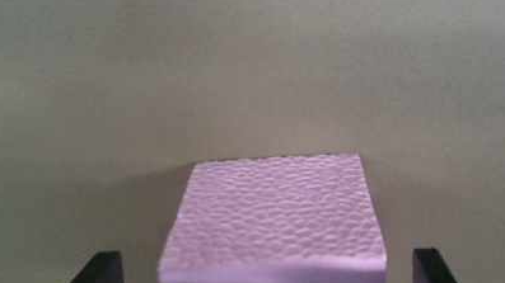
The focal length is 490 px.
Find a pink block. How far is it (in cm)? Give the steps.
Location: (271, 272)
Endpoints: (159, 271), (384, 267)
Span in pixels = √((384 - 159)² + (271 - 267)²) = 225 px
True span ≈ 5.7 cm
Depth = focal length × true span / span in pixels = 490 × 5.7 / 225 = 12.4 cm
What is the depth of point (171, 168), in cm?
18.2
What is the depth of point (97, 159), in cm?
18.1
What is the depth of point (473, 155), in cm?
18.2
